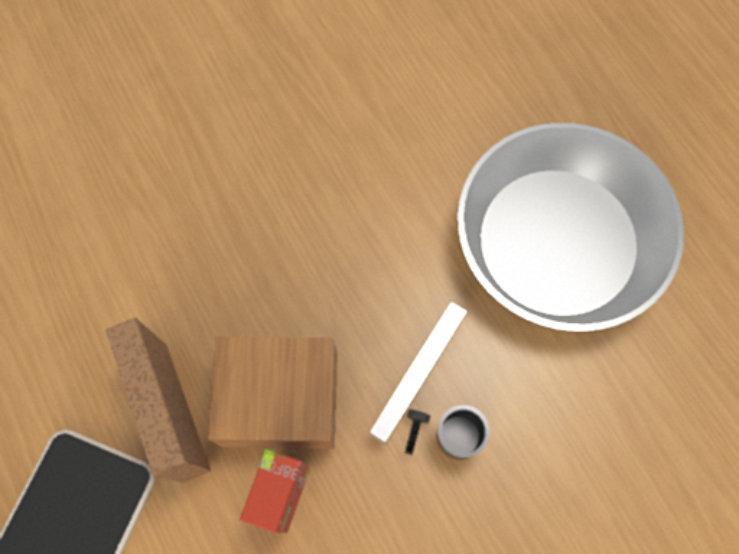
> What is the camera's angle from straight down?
19°
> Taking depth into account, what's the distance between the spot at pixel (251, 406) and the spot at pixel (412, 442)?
4 inches
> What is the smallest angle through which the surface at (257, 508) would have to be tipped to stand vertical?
90°
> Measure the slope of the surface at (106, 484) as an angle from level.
0°
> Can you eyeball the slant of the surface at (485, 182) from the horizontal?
63°
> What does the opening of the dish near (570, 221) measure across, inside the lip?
5 inches
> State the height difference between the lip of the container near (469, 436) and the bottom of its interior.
1 inch
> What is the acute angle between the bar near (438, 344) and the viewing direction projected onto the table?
34°
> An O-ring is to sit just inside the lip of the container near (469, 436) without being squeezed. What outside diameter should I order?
1 inch
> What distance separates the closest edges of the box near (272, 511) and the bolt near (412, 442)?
2 inches
